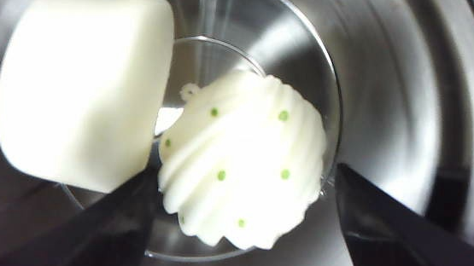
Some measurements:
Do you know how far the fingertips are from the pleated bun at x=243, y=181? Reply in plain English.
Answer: The pleated bun at x=243, y=181 is located 0.6 inches from the end effector's fingertips.
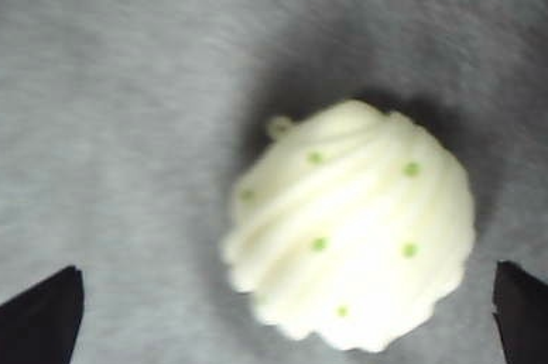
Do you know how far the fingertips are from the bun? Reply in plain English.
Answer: The bun is located 0.8 inches from the end effector's fingertips.
